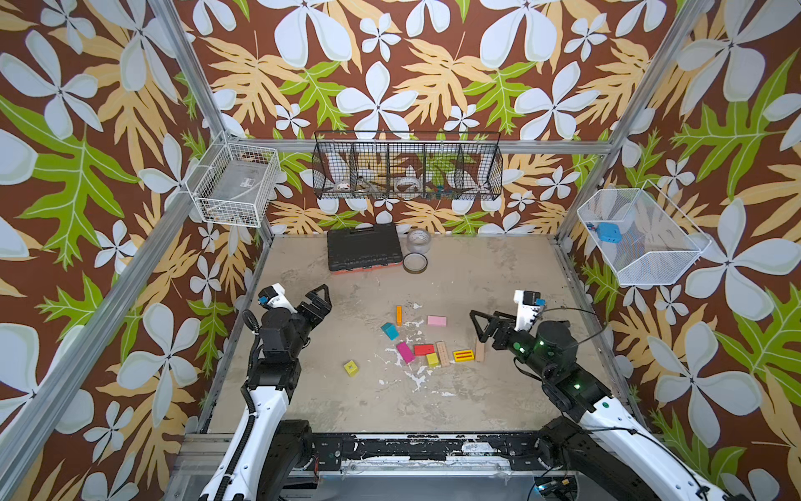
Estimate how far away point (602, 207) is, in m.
1.026
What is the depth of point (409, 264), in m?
1.140
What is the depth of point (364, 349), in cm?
93.1
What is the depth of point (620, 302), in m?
0.924
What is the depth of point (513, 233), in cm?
126.4
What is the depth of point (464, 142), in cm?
93.7
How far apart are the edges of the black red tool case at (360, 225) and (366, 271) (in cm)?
21.5
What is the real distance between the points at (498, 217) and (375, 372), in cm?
74.4
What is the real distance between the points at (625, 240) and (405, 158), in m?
0.677
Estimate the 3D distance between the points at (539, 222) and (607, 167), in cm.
29.3
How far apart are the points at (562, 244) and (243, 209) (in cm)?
118.5
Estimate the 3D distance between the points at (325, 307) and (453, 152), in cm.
61.4
